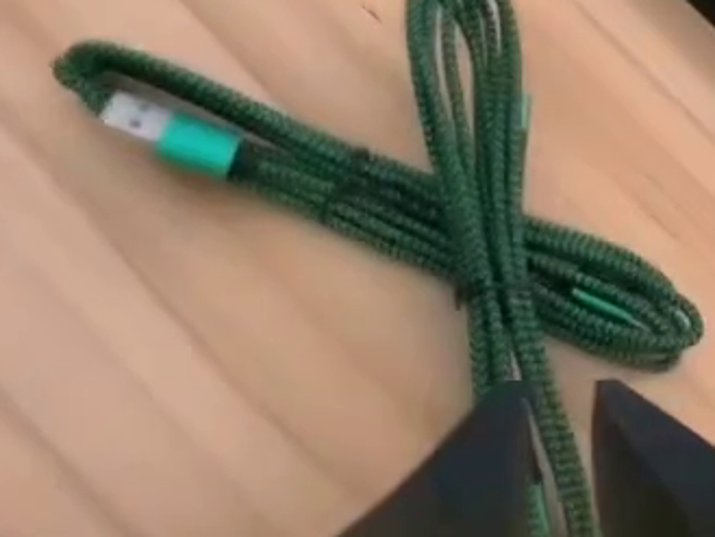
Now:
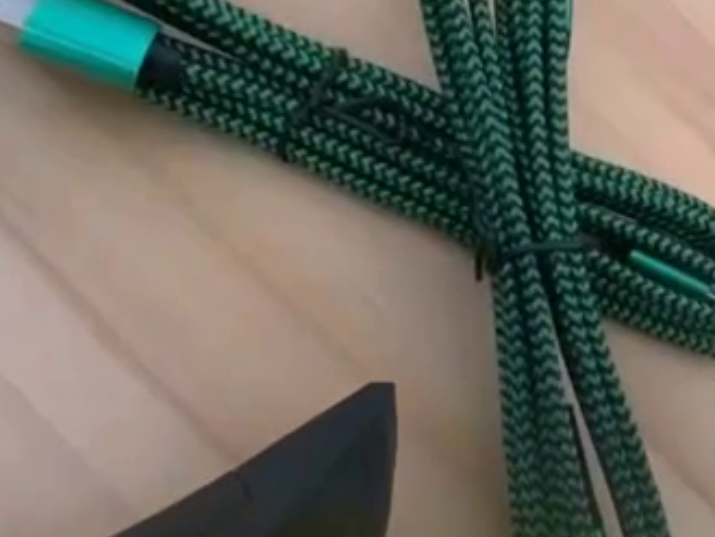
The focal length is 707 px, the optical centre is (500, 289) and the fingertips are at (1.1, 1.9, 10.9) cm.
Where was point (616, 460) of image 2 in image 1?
[549, 435]
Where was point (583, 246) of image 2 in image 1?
[533, 285]
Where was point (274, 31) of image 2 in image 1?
[320, 137]
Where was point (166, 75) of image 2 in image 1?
[246, 169]
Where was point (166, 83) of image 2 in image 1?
[246, 174]
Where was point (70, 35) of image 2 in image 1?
[187, 146]
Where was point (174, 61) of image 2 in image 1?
[252, 160]
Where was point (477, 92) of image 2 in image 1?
[457, 178]
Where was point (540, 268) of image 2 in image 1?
[498, 300]
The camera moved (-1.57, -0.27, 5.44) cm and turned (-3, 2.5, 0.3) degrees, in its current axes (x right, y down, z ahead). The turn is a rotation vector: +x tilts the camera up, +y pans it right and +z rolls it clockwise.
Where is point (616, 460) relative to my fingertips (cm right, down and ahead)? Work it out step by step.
Match in image 1: (549, 435)
Lens distortion: small
Without the rotation = (549, 435) rotated by (3, -2.5, -0.3) degrees = (518, 396)
Disparity in x = 518 - 616 = -98 px
Pixels from centre = 518 - 500 = 18 px
Depth = (focal length * move right - pixels from centre * move ahead) / disparity = (707 * (-1.57) - 18 * 5.44) / (-98) = (-1109.99 - 97.92) / (-98) = -1207.91 / (-98) = 12.3 cm
Right of the camera = (x - centre x) * depth / focal length = (616 - 500) * 12.3 / 707 = 2.0 cm
Down from the camera = (y - centre y) * depth / focal length = (460 - 289) * 12.3 / 707 = 3.0 cm
From the fingertips = (right, down, depth) - fingertips = (2.0, 3.0, 12.3) - (1.1, 1.9, 10.9) = (0.9, 1.1, 1.4) cm
If I closed now, would that point be between the fingertips? maybe
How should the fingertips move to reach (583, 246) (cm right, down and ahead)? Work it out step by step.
Match in image 1: (533, 285)
Lens distortion: small
Without the rotation = (533, 285) rotated by (3, -2.5, -0.3) degrees = (502, 248)
Disparity in x = 502 - 583 = -81 px
Pixels from centre = 502 - 500 = 2 px
Depth = (focal length * move right - pixels from centre * move ahead) / disparity = (707 * (-1.57) - 2 * 5.44) / (-81) = (-1109.99 - 10.88) / (-81) = -1120.87 / (-81) = 13.8 cm
Right of the camera = (x - centre x) * depth / focal length = (583 - 500) * 13.8 / 707 = 1.6 cm
Down from the camera = (y - centre y) * depth / focal length = (246 - 289) * 13.8 / 707 = -0.8 cm
From the fingertips = (right, down, depth) - fingertips = (1.6, -0.8, 13.8) - (1.1, 1.9, 10.9) = (0.5, -2.7, 2.9) cm
If I closed now, would that point be between the fingertips? no
